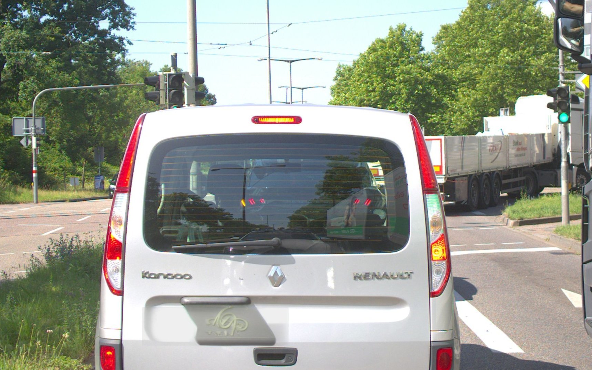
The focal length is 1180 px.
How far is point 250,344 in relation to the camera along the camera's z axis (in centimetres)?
532

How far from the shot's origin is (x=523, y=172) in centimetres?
4049

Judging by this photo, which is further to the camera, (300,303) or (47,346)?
(47,346)

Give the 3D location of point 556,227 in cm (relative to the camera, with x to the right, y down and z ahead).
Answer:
(589, 96, 2656)

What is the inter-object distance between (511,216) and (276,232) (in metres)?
27.2

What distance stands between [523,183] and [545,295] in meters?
27.8

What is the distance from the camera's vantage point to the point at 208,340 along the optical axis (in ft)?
16.9

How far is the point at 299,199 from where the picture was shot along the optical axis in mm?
5219

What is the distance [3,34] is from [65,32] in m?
4.67

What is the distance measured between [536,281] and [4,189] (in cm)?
4588

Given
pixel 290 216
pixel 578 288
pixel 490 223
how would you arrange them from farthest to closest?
pixel 490 223
pixel 578 288
pixel 290 216

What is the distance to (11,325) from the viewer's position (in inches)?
336

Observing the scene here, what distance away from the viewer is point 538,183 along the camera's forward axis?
41694 millimetres

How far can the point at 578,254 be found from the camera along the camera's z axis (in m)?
20.4

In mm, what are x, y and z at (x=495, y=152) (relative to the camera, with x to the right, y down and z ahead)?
(5903, -954, 34893)

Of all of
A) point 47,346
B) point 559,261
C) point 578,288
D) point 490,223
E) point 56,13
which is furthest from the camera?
point 56,13

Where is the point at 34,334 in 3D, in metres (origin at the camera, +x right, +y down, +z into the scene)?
(-1.87, 1.06, 8.39)

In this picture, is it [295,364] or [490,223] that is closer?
[295,364]

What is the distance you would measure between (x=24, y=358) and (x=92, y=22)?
67.4m

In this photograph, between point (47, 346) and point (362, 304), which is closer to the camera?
point (362, 304)

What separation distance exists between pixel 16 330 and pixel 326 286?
12.4ft

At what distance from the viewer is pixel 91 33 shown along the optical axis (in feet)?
241

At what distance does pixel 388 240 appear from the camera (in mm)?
5464
